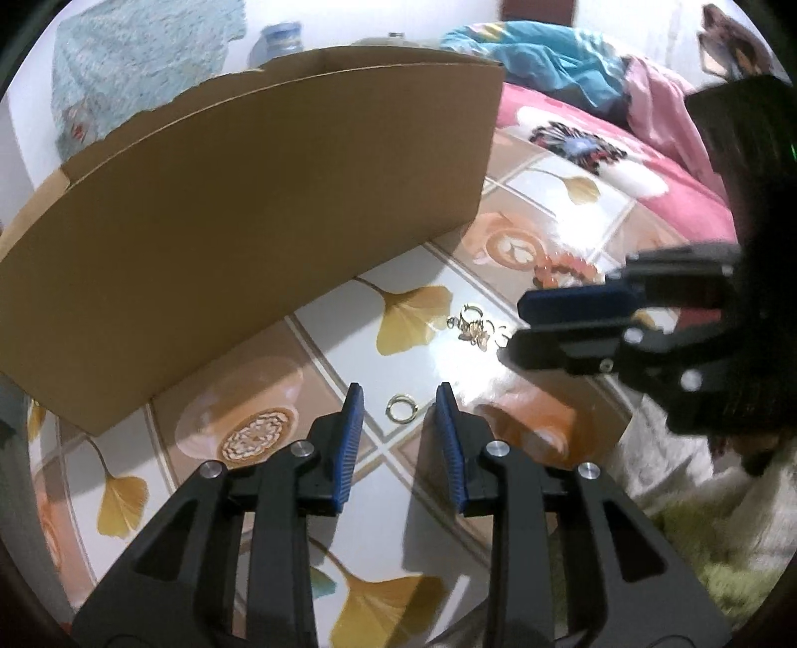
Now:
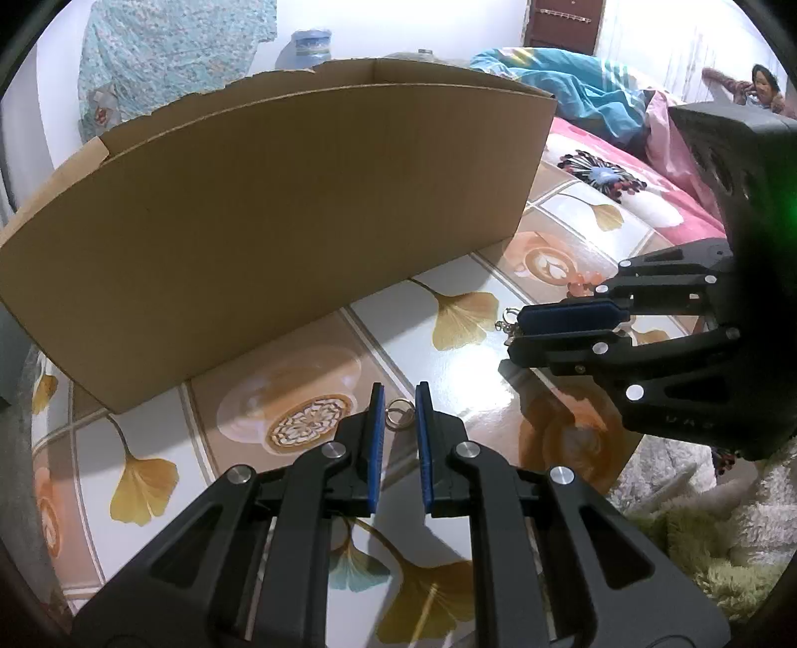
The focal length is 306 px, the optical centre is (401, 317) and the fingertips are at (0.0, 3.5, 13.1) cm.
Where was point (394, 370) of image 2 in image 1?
[335, 379]
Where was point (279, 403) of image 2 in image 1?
[228, 418]
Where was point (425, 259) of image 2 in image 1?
[373, 255]
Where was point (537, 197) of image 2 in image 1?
[502, 175]
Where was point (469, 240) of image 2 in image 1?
[421, 229]
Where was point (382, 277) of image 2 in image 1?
[329, 279]
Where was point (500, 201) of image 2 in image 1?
[453, 184]
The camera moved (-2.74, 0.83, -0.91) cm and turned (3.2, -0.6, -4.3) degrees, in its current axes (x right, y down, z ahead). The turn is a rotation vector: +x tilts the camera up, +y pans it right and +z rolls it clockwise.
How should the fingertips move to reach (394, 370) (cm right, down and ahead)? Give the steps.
Match in image 1: (335, 379)
Lens distortion: small
Without the rotation = (335, 379) rotated by (-3.2, 0.6, 4.3) degrees = (332, 392)
Shift in x = 332 − 394 = -62 px
Pixels from centre = 332 − 401 = -69 px
Depth = (focal length × move right − pixels from centre × move ahead) / shift = (306 × (-2.74) − (-69) × (-0.91)) / (-62) = (-838.44 − 62.79) / (-62) = -901.23 / (-62) = 14.5 cm
Right of the camera = (x − centre x) × depth / focal length = (394 − 401) × 14.5 / 306 = -0.3 cm
Down from the camera = (y − centre y) × depth / focal length = (370 − 317) × 14.5 / 306 = 2.5 cm
From the fingertips = (right, down, depth) − fingertips = (-0.3, 2.5, 14.5) − (0.0, 3.5, 13.1) = (-0.3, -1.0, 1.4) cm
Between the fingers? no
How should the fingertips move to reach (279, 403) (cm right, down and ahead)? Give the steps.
Match in image 1: (228, 418)
Lens distortion: too large to triangulate
Estimated depth ≈ 12.8 cm
Right of the camera ≈ -5.5 cm
Down from the camera ≈ 3.9 cm
From the fingertips = (right, down, depth) − fingertips = (-5.5, 3.9, 12.8) − (0.0, 3.5, 13.1) = (-5.5, 0.4, -0.3) cm
Between the fingers? no
